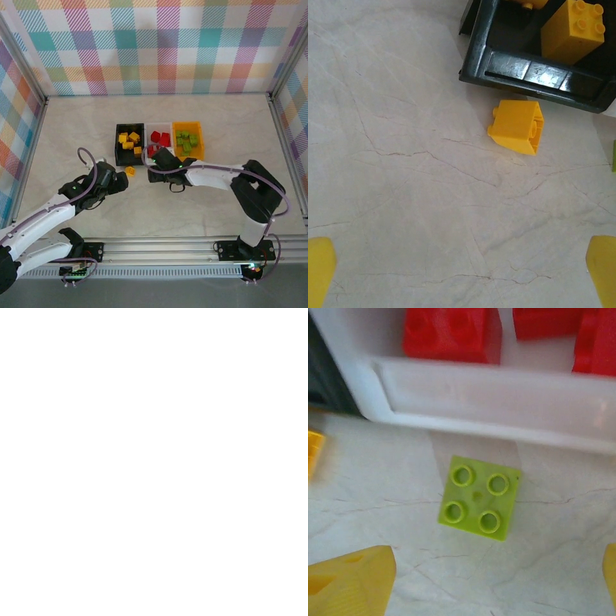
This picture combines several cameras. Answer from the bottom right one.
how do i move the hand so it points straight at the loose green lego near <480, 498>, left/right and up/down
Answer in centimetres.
0.8 left, 1.1 up
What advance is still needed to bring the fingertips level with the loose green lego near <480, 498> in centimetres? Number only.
2.3
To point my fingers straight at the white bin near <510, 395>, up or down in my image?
up
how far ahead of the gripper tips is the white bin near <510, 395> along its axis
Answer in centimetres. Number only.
2.1
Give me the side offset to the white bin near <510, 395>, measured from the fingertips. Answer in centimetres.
0.4 right
